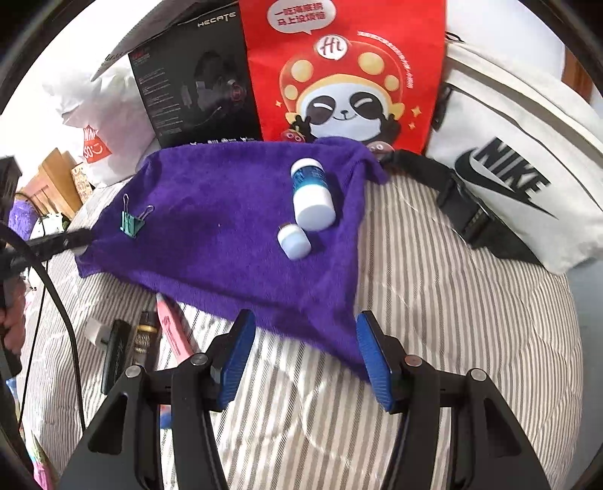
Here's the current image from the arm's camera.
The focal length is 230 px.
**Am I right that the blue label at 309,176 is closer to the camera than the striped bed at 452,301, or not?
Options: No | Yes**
No

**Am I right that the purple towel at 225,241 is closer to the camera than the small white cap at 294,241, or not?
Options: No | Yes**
No

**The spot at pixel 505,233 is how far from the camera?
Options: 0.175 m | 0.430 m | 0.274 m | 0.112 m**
0.175 m

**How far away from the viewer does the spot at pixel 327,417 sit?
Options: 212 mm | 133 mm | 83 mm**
133 mm

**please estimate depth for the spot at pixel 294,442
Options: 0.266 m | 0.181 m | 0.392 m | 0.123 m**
0.123 m

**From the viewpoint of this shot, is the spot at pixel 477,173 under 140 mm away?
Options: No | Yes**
No

